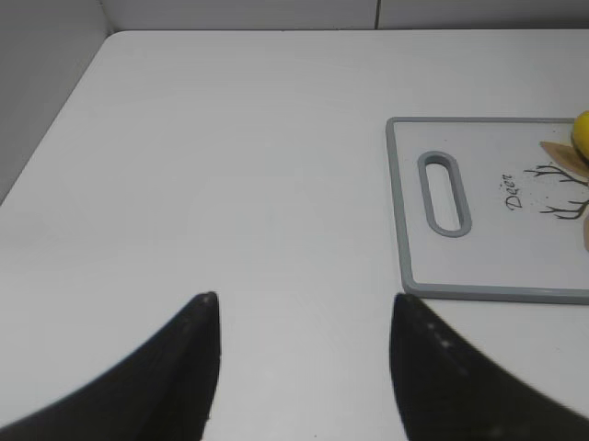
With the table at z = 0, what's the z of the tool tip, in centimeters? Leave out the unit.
22.6
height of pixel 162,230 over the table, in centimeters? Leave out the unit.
0.0
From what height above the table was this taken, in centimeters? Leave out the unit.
33.9
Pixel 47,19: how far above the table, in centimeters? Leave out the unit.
8.7
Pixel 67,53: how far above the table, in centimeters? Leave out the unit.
3.6
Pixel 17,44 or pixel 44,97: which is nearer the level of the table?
pixel 44,97
